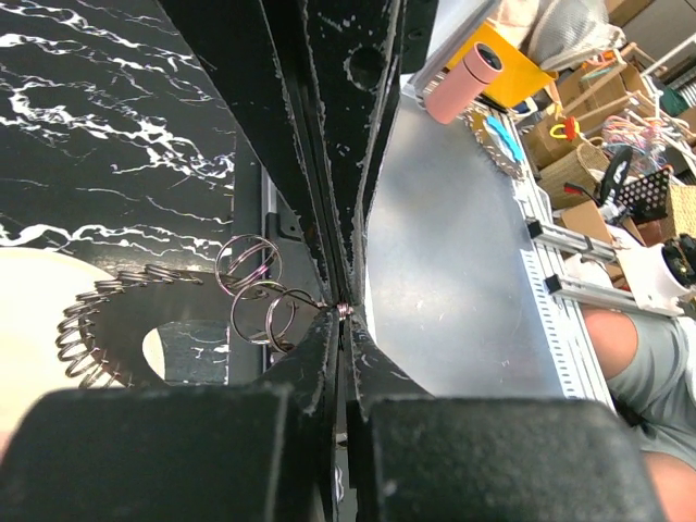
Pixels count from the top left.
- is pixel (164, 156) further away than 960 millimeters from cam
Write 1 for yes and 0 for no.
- 0
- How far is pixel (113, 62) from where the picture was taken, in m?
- About 0.477 meters.
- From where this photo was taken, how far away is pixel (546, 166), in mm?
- 2668 millimeters, roughly.
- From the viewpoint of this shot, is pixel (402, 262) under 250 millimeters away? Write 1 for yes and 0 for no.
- 0
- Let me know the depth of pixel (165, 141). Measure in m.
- 0.468 meters.
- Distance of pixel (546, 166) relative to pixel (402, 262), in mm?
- That's roughly 2476 millimeters.
